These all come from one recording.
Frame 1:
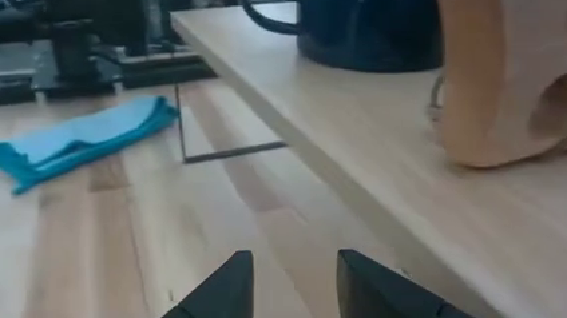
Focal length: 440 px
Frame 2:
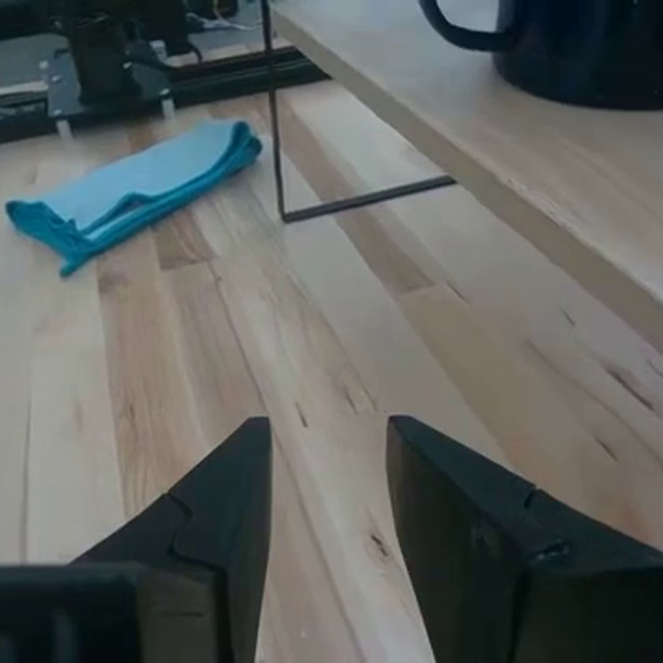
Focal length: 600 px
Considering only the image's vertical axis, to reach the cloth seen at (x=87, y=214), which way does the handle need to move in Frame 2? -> Down
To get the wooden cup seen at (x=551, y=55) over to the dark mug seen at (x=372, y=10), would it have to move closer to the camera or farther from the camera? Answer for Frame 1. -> Farther
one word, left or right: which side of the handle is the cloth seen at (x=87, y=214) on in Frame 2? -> Left
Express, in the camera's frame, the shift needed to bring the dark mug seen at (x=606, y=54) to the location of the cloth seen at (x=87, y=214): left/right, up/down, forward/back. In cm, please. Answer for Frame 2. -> Left: 24.5 centimetres; down: 0.2 centimetres; forward: 25.0 centimetres
